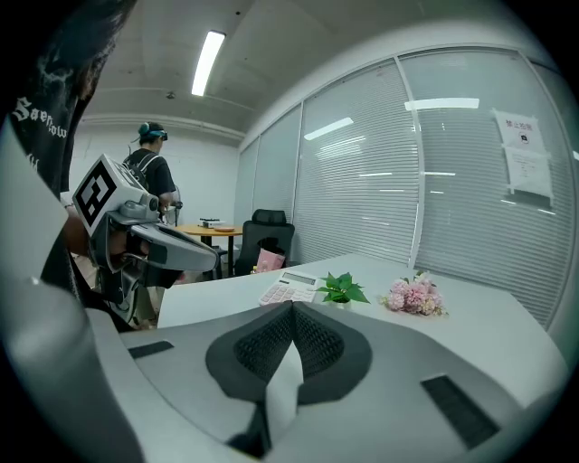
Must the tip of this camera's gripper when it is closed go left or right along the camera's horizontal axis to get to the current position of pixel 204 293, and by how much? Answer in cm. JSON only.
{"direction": "left", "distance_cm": 22.3}

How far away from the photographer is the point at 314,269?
576mm

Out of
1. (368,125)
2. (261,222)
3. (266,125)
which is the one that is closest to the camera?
(368,125)

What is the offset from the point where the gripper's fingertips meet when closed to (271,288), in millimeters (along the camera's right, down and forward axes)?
(-47, 99, 246)

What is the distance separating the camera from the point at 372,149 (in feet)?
2.612

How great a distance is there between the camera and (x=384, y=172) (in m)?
0.752

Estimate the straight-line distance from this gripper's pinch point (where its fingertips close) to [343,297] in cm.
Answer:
21.7

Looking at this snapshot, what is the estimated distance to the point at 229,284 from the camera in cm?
37.4

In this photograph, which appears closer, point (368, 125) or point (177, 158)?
point (368, 125)

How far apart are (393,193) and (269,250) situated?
100.6cm

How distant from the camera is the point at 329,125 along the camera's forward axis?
3.427ft

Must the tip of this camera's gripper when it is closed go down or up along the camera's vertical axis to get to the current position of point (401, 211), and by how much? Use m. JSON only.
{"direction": "up", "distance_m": 0.185}

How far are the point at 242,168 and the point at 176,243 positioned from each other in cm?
304.2

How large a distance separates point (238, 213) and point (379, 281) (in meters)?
2.835

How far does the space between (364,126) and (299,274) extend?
1.156 meters

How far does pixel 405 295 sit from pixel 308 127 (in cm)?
163.4

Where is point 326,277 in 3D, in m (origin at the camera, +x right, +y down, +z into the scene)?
(0.133, 0.171, 0.502)

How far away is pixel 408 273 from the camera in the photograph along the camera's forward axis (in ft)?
1.815

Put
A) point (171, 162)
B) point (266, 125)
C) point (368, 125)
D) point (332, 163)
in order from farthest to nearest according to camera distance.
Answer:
point (171, 162), point (266, 125), point (332, 163), point (368, 125)

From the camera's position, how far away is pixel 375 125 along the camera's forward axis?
2.440 feet

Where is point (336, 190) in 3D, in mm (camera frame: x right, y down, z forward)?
(366, -343, 1042)

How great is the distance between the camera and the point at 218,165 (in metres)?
2.764

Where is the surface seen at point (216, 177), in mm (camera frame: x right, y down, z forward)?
(-1721, -1270, 2779)

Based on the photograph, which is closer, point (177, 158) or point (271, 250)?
point (271, 250)

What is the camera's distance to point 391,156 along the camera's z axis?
0.706 m

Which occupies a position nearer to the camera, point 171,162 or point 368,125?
point 368,125

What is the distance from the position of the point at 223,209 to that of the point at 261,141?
5.682 feet
